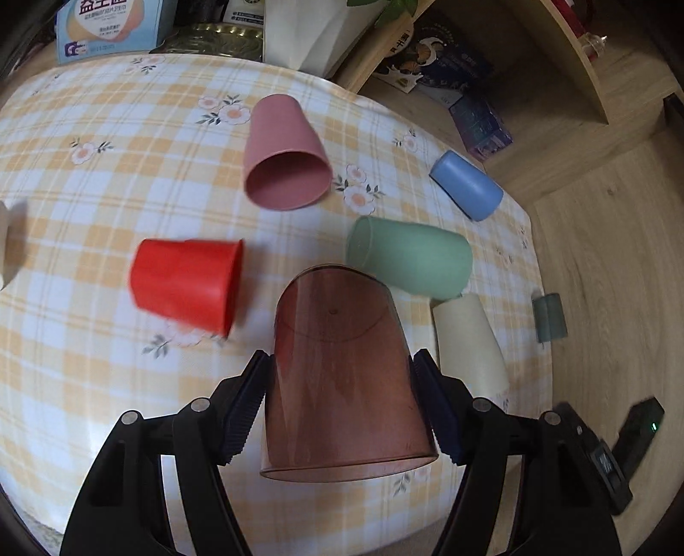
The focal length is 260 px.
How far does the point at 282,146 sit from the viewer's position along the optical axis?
16.3 cm

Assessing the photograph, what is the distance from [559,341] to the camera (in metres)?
0.436

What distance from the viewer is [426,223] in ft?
1.049

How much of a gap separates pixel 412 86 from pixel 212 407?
66.6cm

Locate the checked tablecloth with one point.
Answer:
(107, 364)

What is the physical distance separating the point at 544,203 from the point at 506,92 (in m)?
0.319

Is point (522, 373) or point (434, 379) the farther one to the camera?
point (522, 373)

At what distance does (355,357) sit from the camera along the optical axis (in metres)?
0.095

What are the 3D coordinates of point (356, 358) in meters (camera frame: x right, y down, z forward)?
(0.006, 0.028, 0.095)

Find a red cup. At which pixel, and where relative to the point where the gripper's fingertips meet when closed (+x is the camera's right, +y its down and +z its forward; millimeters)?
[188, 285], offset (-81, -34, -7)

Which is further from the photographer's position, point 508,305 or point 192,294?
point 508,305

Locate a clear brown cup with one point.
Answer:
(342, 377)

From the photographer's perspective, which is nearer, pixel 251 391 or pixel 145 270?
pixel 251 391

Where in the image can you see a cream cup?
(468, 342)

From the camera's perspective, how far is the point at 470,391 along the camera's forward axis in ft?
0.683

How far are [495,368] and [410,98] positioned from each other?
588mm

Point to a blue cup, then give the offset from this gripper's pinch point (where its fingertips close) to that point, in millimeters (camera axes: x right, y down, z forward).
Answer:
[468, 186], offset (184, -174, 196)

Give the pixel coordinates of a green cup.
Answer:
(413, 261)

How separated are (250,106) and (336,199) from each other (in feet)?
0.520

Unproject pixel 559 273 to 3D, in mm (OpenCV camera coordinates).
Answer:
(517, -24, 460)

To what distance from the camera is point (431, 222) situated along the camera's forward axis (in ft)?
1.067

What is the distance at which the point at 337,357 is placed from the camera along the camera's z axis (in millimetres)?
94

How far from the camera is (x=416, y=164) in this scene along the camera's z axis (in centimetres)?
35.3
